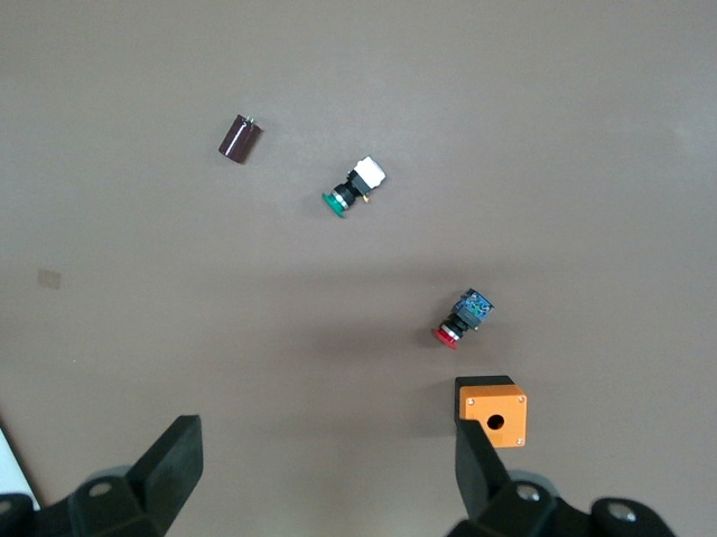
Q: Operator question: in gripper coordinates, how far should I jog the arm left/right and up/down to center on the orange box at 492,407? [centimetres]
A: right by 17.9 centimetres, down by 15.6 centimetres
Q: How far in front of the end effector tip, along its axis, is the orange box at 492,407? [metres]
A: about 0.361 metres
